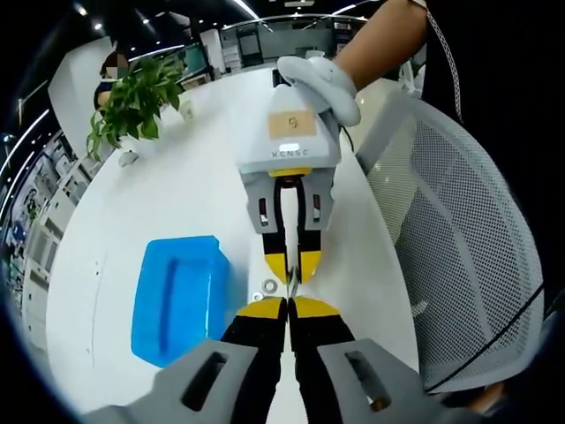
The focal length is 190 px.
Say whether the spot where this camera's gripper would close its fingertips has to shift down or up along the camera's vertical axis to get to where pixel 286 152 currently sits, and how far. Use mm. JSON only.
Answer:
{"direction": "up", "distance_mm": 93}

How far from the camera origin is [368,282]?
201mm

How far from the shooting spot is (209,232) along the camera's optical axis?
0.905ft

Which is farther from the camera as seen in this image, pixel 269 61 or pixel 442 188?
pixel 269 61

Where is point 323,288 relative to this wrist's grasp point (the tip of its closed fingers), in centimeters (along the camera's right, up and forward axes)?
(4.2, -3.1, 9.0)

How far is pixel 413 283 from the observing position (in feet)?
0.804

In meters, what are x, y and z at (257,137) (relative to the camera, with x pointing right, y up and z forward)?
(-0.016, 0.044, 0.101)

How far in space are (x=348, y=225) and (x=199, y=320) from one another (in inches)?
9.47

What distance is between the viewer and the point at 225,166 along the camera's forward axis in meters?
0.374

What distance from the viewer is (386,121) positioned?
267 millimetres

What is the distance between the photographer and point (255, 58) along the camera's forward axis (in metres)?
4.582

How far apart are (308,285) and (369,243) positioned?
0.328 feet

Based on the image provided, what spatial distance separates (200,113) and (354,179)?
0.703m

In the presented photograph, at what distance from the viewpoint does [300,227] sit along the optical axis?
6.85 inches

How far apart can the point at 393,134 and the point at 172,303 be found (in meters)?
0.443

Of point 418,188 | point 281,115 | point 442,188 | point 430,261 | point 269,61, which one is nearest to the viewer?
point 281,115

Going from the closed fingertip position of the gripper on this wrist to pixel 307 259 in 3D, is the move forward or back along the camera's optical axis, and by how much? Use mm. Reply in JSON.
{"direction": "forward", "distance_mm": 62}

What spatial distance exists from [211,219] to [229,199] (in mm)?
48

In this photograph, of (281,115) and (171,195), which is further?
(171,195)

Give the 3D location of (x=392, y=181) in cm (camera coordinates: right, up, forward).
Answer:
(19.5, 5.7, 29.7)

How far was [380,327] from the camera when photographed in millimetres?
164

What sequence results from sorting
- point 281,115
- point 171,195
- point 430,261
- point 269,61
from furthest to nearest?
point 269,61 → point 171,195 → point 430,261 → point 281,115

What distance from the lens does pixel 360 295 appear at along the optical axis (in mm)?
193

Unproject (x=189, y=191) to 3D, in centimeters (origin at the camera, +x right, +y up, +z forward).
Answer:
(-19.8, 4.4, 34.5)

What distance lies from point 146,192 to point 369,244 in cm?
49.4

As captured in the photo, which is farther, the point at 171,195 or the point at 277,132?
the point at 171,195

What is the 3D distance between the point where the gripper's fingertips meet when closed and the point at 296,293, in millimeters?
98
